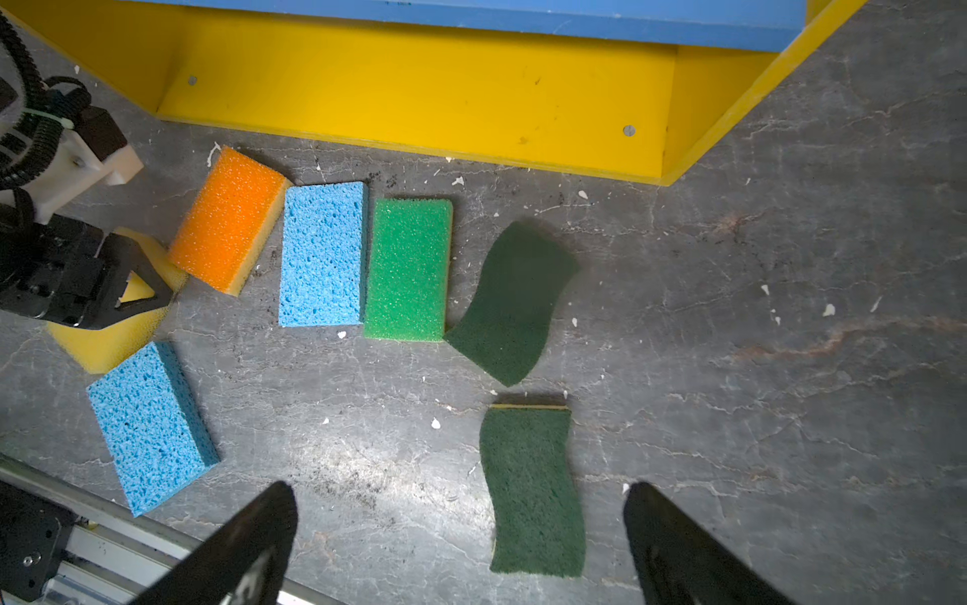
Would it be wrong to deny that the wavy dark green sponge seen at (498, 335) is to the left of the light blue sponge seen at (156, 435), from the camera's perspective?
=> no
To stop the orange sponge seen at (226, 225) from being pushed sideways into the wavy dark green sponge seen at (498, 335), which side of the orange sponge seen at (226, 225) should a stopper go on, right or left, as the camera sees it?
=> right
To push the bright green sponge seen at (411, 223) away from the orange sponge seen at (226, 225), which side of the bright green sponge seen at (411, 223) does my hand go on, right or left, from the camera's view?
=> left
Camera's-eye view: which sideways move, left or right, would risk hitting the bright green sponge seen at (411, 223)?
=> left
